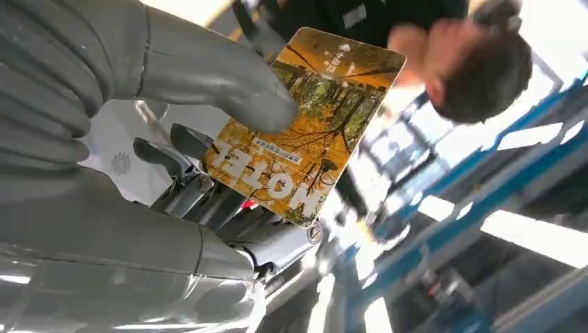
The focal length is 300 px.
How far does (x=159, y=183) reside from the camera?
1.198m

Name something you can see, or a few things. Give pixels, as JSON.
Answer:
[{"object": "card", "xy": [308, 121]}]

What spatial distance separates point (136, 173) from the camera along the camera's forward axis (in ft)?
3.999

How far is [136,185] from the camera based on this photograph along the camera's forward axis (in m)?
1.222
